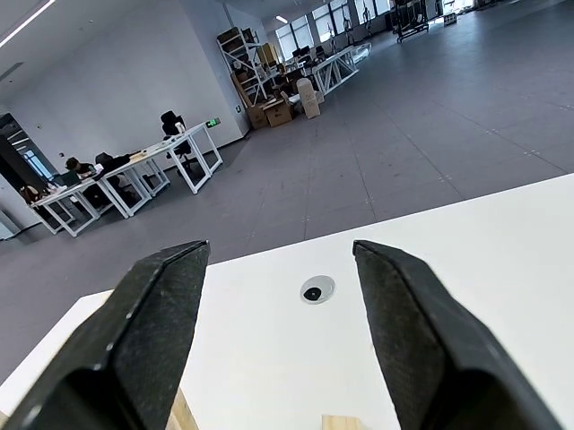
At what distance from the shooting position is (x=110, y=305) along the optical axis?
64mm

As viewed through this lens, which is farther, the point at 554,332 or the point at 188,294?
the point at 554,332

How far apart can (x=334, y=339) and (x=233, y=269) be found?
268 mm

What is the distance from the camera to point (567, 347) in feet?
0.768

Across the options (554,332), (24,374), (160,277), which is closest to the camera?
(160,277)

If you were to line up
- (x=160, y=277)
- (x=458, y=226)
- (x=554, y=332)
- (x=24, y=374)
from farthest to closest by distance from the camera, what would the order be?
(x=24, y=374), (x=458, y=226), (x=554, y=332), (x=160, y=277)

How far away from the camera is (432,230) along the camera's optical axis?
40.8 centimetres

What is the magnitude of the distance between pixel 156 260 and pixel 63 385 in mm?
34

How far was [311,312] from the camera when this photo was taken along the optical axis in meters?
0.381

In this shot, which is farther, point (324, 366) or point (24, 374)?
point (24, 374)

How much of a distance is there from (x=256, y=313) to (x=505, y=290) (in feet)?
1.041

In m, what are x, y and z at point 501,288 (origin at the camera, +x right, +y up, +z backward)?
(0.242, -0.061, -0.302)

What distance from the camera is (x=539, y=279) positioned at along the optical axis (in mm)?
290

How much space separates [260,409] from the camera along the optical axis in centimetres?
30.5

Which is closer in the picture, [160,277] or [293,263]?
[160,277]

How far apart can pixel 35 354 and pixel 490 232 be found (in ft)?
2.937

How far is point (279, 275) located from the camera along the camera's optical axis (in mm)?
471

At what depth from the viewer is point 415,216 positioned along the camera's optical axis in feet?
1.465

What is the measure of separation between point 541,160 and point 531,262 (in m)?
1.701

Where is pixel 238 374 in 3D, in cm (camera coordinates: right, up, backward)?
(-5.8, -18.3, -35.2)

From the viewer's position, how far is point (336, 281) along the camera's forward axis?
1.330 feet

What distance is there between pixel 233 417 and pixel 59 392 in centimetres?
30.4

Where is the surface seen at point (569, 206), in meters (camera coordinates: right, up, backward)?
(0.364, 0.034, -0.344)
